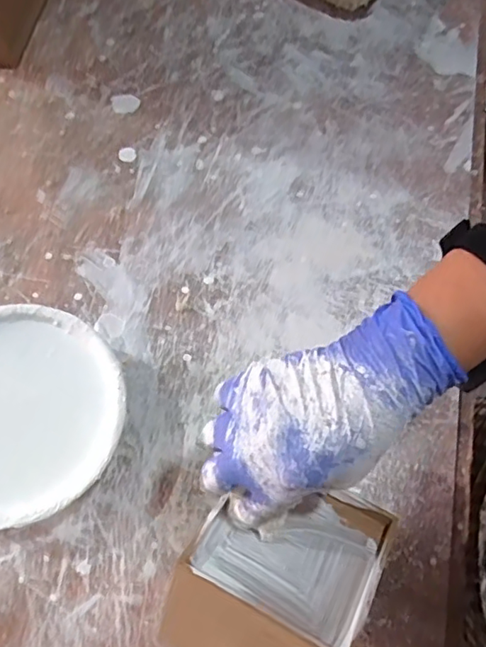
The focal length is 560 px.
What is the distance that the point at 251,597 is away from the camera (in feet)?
1.020

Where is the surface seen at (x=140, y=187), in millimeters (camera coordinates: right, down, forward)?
(-101, -135, 581)

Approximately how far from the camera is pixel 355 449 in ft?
0.936

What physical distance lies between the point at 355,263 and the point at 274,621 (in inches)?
13.41

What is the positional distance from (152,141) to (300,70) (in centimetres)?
17.7

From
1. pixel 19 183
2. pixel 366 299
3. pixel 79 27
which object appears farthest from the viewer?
pixel 79 27

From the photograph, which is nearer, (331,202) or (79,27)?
(331,202)

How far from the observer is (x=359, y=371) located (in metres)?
0.290

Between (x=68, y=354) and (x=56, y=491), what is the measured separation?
0.111 meters

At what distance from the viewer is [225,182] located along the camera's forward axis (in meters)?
0.575

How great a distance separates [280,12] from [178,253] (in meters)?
0.314

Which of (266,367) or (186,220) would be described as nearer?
(266,367)

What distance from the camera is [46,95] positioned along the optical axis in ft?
2.044

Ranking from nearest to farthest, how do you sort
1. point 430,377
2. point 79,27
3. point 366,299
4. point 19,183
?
1. point 430,377
2. point 366,299
3. point 19,183
4. point 79,27

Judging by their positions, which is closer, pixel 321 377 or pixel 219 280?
pixel 321 377

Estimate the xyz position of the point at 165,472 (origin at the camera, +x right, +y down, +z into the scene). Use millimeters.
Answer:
(-66, 130, 478)

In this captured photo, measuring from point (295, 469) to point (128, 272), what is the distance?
0.321m

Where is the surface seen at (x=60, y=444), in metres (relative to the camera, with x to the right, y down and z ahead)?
(-0.143, 0.097, 0.444)

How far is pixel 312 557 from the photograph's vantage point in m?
0.340

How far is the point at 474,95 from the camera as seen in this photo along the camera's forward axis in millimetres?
593

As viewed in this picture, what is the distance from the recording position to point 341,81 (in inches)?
24.15

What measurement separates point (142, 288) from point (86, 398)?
5.16 inches

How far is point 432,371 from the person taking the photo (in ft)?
0.924
